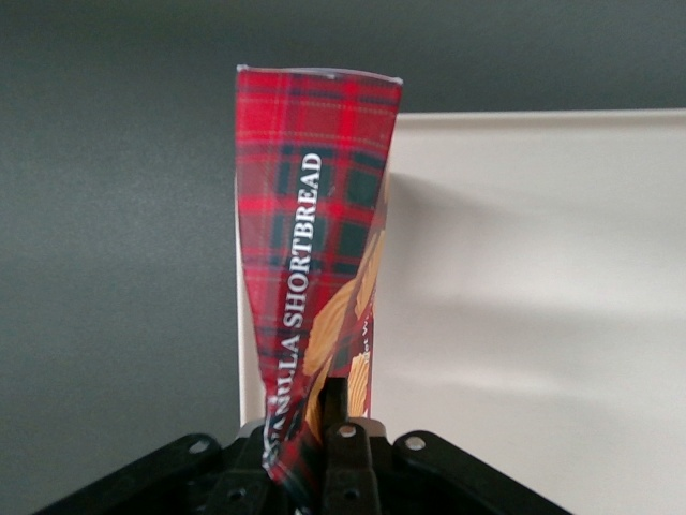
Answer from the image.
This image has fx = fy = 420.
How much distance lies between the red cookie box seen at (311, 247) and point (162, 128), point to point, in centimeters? About 18.0cm
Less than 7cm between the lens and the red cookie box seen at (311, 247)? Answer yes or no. No
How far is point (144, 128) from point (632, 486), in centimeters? About 34.1cm
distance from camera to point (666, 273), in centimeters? About 23.0cm
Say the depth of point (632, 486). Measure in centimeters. About 23.3cm
